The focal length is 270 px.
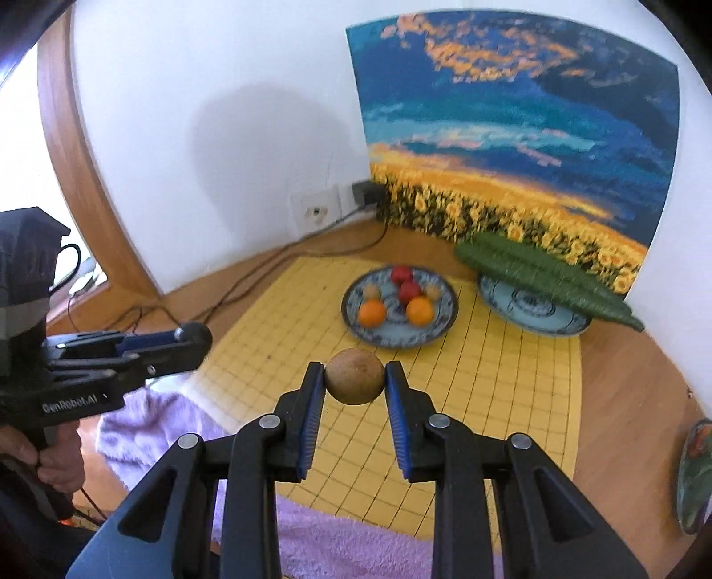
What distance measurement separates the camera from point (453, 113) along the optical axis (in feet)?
0.989

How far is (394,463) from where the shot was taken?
0.214 metres

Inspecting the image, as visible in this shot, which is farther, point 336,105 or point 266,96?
point 336,105

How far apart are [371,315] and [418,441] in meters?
0.247

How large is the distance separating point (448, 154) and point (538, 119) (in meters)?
0.154

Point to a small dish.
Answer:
(694, 472)

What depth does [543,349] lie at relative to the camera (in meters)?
0.270

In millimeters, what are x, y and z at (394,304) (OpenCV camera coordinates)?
(48, 9, 355)

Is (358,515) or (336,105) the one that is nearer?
(358,515)

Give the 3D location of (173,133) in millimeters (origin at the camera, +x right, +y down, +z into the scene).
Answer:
(-305, -272, 312)

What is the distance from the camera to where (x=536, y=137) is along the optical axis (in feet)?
0.811

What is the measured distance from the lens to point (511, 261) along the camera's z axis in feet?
1.037

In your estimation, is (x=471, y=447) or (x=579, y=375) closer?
(x=471, y=447)

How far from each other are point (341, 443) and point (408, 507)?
3.53 inches

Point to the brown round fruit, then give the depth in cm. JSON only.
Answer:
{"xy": [354, 375], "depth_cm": 10.7}

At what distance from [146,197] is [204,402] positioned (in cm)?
37.0

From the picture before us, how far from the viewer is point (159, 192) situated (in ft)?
1.187

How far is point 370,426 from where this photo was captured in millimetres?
245

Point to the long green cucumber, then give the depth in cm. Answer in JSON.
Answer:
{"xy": [545, 276], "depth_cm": 28.7}

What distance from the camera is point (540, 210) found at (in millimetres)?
310
